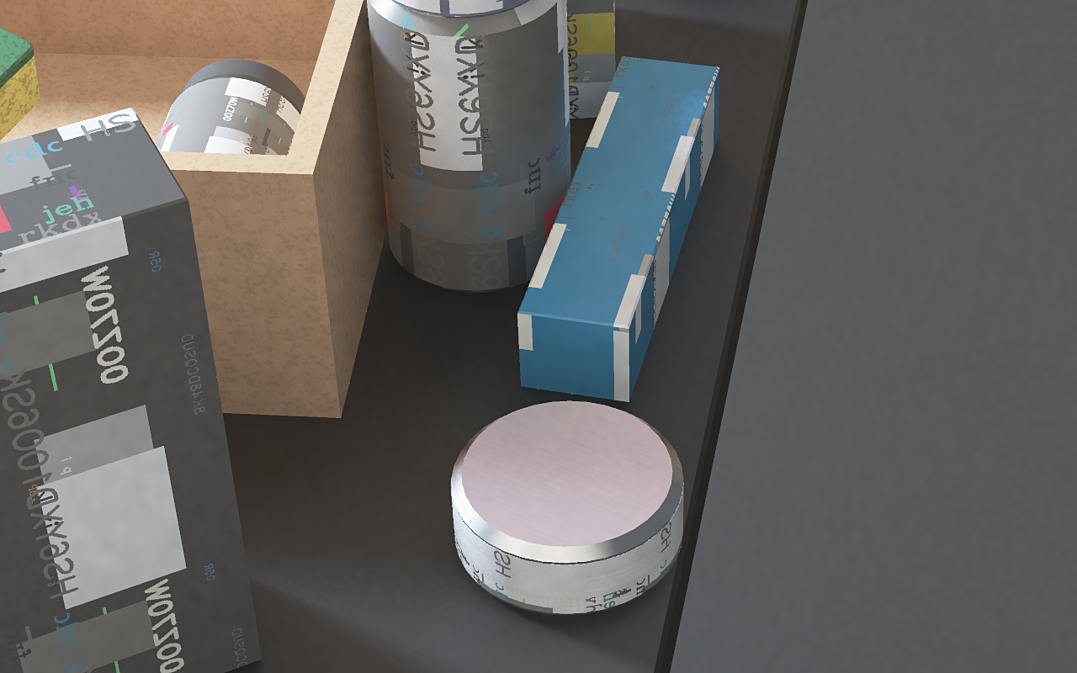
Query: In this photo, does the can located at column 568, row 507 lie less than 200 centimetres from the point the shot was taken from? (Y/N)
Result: Y.
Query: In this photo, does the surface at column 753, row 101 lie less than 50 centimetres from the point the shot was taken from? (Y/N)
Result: N.
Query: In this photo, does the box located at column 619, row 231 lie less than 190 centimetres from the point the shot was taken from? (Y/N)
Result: Y.
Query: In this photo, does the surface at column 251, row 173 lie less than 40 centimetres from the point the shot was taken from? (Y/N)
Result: N.
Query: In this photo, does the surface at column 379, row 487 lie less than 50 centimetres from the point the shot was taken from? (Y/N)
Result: N.
